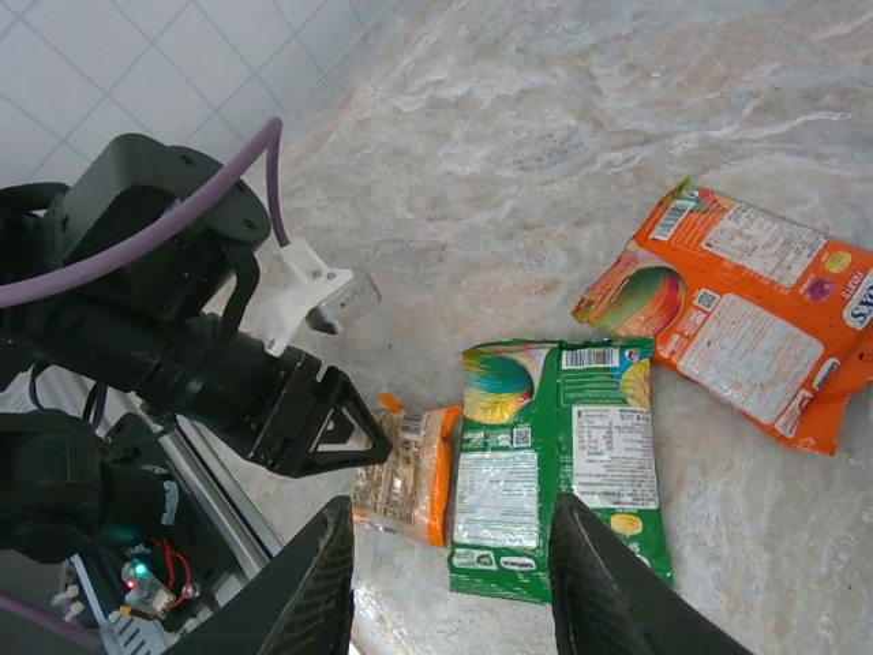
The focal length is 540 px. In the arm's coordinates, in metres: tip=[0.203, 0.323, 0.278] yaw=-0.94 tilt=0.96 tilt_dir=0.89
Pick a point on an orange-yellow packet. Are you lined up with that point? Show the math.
Orange-yellow packet: at (753, 303)
Where the gripper would land if it went straight down: (603, 572)
Offset right in the image ≈ 0.112 m
Offset up in the image ≈ 0.148 m
Image right, in the arm's axes = (cos(yaw), sin(yaw)) = (cos(-0.94), sin(-0.94)) = (0.590, -0.808)
Image up, in the arm's axes = (-sin(yaw), cos(yaw)) = (0.808, 0.590)
Move = offset right · image right + offset up · image up = 0.112 · (0.590, -0.808) + 0.148 · (0.808, 0.590) = (0.186, -0.003) m
New position = tip + move = (0.203, 0.323) + (0.186, -0.003) = (0.389, 0.320) m
Length of the move = √(0.186² + (-0.003)²) = 0.186 m
Lined up (within 0.02 m)? 0.186 ≥ 0.02, so no
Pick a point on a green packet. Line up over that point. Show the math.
Green packet: at (555, 410)
Where the gripper would land if it went straight down: (603, 572)
Offset right in the image ≈ -0.015 m
Offset up in the image ≈ 0.094 m
Image right, in the arm's axes = (cos(yaw), sin(yaw)) = (cos(-0.94), sin(-0.94)) = (0.590, -0.808)
Image up, in the arm's axes = (-sin(yaw), cos(yaw)) = (0.808, 0.590)
Move = offset right · image right + offset up · image up = -0.015 · (0.590, -0.808) + 0.094 · (0.808, 0.590) = (0.067, 0.068) m
New position = tip + move = (0.203, 0.323) + (0.067, 0.068) = (0.270, 0.391) m
Length of the move = √(0.067² + 0.068²) = 0.095 m
Lined up before the move (within 0.02 m)? 0.095 ≥ 0.02, so no
